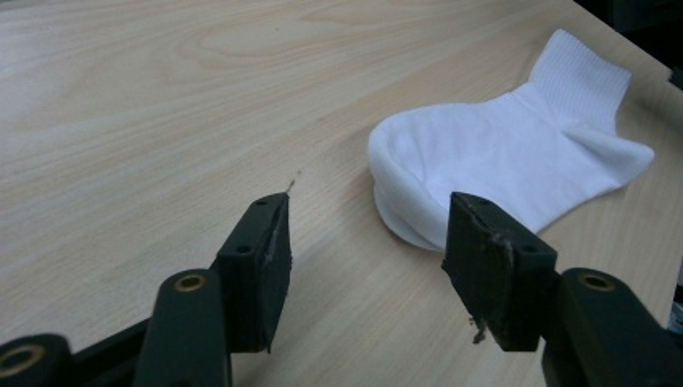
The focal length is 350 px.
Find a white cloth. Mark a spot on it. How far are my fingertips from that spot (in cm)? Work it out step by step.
Where the fingertips would meet: pixel (371, 216), depth ≈ 11.4 cm
White cloth: pixel (525, 149), depth ≈ 20.7 cm
Ahead = object depth − fingertip depth = 20.7 − 11.4 = 9.3 cm
Right of the fingertips ≈ 10.0 cm
Down from the fingertips ≈ -3.4 cm
Straight-line distance = √(ahead² + right² + down²) = √(9.3² + 10.0² + (-3.4)²) = 14.1 cm
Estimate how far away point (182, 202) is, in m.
0.134
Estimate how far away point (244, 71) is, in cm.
18.2
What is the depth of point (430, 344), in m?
0.134
